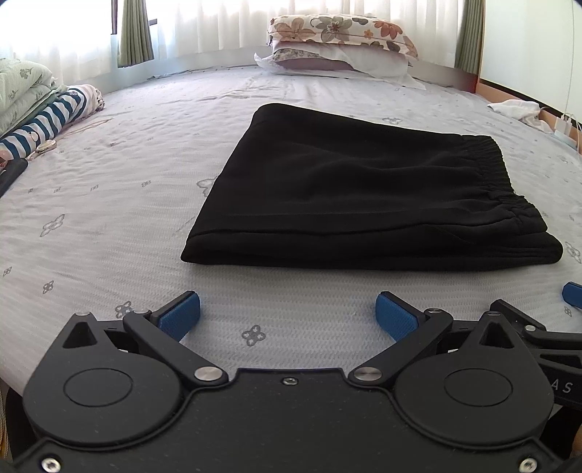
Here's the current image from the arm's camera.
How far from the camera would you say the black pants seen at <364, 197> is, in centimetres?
21.1cm.
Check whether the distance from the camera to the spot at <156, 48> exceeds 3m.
No.
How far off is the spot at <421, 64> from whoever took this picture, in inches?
55.6in.
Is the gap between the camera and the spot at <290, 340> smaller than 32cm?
Yes.
